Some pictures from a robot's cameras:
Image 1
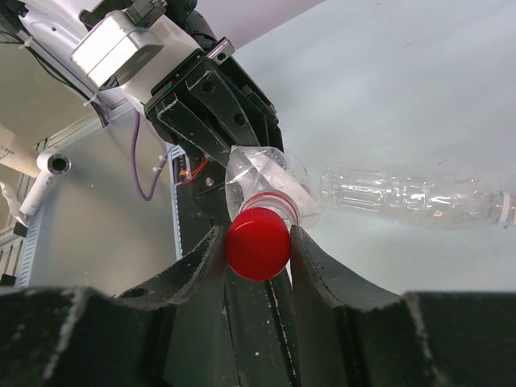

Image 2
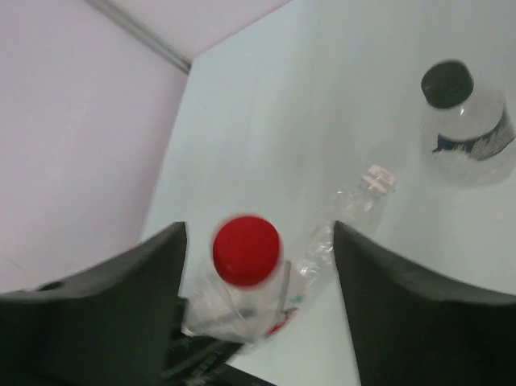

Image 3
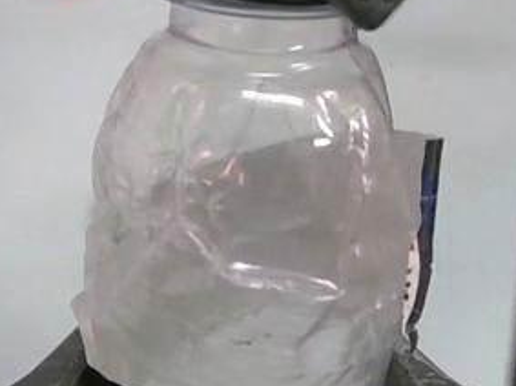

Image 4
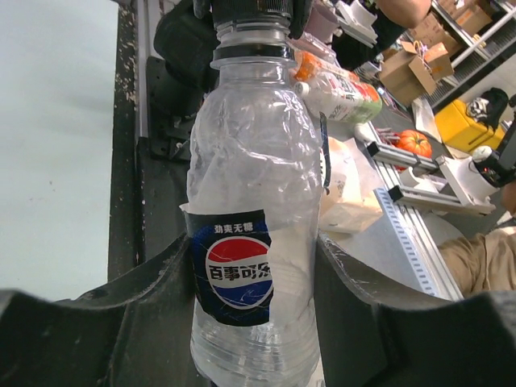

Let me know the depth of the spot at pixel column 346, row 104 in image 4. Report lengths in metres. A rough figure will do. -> 0.66
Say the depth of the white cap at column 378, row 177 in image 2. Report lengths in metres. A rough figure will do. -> 0.35
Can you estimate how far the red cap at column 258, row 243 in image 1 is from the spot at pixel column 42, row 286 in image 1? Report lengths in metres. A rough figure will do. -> 0.63
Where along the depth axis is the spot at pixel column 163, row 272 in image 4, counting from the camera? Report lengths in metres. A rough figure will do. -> 0.09
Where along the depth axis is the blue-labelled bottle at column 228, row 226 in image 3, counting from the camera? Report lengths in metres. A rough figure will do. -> 0.10
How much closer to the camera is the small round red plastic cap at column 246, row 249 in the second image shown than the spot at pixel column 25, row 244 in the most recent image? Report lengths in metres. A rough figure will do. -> 0.14
